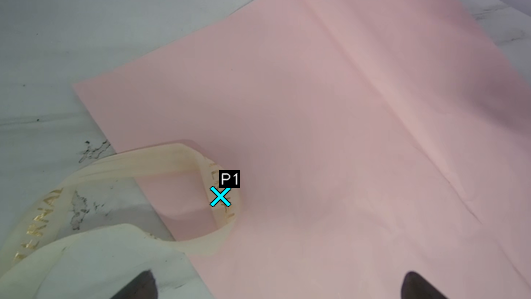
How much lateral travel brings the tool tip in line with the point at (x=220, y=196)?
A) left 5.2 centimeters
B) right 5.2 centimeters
A)
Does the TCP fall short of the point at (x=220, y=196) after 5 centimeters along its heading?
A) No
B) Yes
B)
